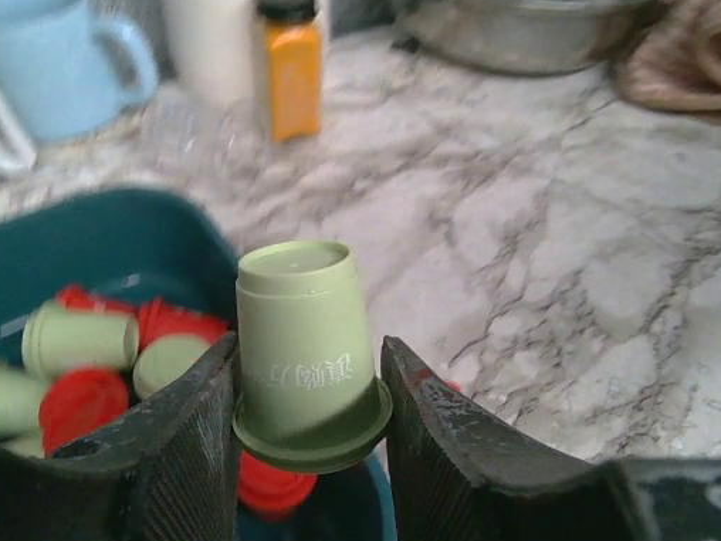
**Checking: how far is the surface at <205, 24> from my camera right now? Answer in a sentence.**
The surface at <205, 24> sits about 40.2 cm away.

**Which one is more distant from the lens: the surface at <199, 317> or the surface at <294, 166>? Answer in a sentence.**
The surface at <294, 166> is more distant.

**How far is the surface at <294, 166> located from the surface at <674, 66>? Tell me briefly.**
Approximately 33.6 cm.

